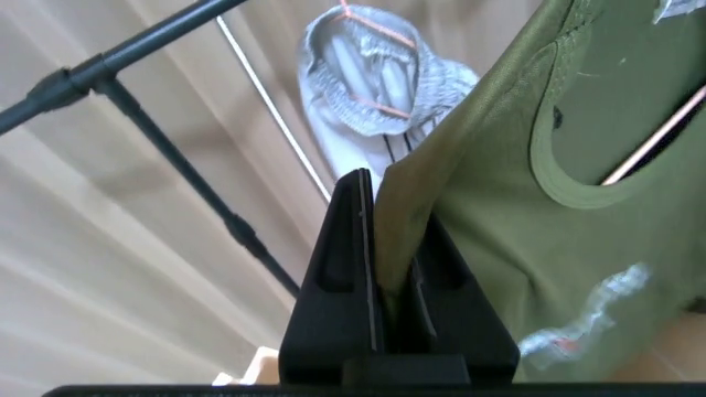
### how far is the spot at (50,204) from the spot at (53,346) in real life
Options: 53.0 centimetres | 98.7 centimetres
53.0 centimetres

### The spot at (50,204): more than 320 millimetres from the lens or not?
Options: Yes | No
Yes

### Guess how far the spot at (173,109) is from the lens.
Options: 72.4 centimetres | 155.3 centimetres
72.4 centimetres

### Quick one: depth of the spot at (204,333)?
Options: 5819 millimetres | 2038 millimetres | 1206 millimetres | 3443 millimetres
1206 millimetres

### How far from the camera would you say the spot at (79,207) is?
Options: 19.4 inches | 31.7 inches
31.7 inches

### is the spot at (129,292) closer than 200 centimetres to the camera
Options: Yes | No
Yes

